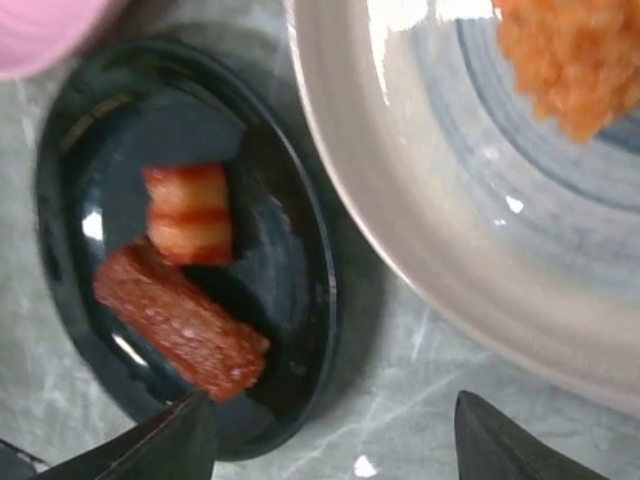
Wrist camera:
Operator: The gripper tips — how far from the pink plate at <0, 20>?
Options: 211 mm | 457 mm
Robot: 211 mm
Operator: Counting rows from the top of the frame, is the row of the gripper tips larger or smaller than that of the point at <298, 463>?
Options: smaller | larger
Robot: smaller
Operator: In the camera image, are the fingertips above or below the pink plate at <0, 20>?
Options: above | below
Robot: below
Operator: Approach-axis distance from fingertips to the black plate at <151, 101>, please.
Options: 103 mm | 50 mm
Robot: 103 mm
